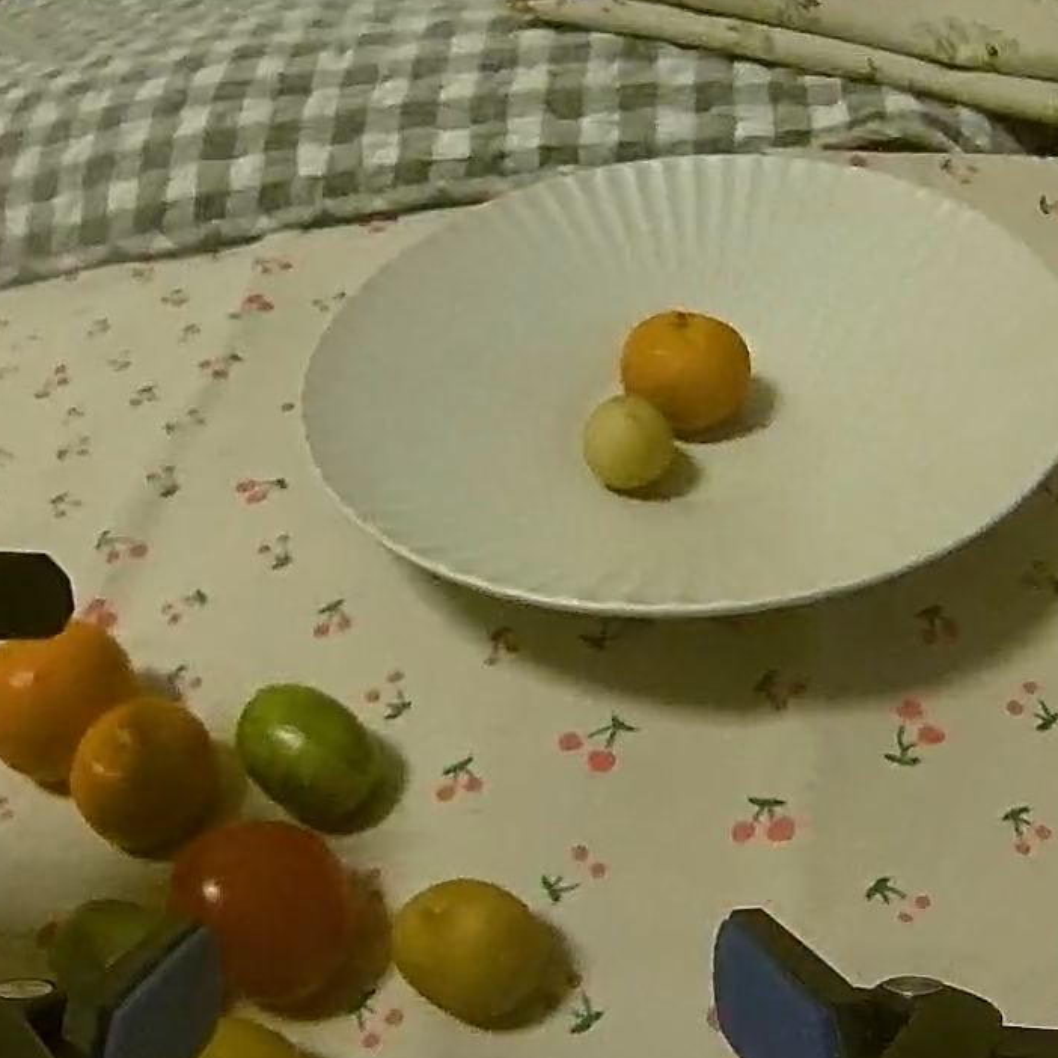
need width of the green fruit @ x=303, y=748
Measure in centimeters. Approximately 3.6 centimeters.
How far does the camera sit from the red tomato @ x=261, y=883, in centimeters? Maybe 21.2 centimeters.
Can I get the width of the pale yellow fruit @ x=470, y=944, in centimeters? 2.9 centimeters
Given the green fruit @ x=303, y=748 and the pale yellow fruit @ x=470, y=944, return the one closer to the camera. The pale yellow fruit is nearer.
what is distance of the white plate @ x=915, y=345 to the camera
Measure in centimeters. Somewhere near 29.5 centimeters.
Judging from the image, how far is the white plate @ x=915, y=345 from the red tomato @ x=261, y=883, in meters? They're about 0.229 meters apart.
